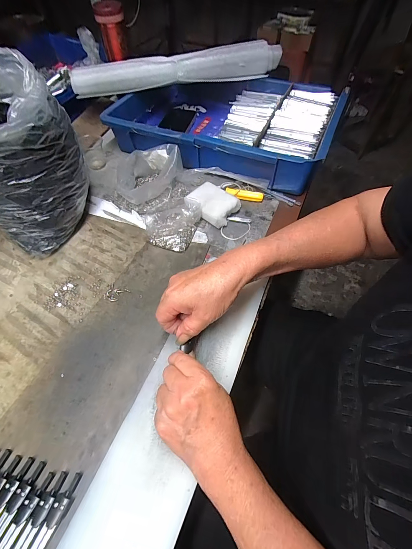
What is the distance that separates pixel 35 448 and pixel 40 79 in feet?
1.405

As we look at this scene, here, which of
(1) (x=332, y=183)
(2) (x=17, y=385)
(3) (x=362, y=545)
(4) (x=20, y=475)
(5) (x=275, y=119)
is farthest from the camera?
(1) (x=332, y=183)

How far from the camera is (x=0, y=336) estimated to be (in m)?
0.345

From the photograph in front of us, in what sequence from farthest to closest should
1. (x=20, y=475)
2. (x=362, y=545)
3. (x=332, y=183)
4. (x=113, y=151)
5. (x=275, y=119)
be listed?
(x=332, y=183)
(x=113, y=151)
(x=275, y=119)
(x=20, y=475)
(x=362, y=545)

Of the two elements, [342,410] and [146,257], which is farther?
[146,257]

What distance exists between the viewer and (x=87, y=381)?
12.35 inches

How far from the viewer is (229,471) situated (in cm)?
22.6

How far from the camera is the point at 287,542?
0.202m

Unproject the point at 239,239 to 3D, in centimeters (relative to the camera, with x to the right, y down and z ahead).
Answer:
(5.5, -5.8, 43.2)

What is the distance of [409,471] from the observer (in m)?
0.161

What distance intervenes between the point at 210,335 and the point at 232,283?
0.097 m

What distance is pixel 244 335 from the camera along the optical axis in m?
0.341

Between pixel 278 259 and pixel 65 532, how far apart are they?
0.326 m

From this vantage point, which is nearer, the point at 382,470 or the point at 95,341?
the point at 382,470

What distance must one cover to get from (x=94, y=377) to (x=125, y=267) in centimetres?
16.1

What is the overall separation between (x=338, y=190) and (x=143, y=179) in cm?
118.3

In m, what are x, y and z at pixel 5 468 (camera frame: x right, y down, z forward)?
(-0.201, 0.194, 0.264)

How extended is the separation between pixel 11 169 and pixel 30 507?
1.190 ft

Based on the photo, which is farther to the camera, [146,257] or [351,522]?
[146,257]

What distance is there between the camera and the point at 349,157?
1.578 metres

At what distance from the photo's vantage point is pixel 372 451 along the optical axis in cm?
18.4

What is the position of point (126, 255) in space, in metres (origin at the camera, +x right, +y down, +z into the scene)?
(-0.125, -0.029, 0.417)

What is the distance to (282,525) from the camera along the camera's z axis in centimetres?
20.8
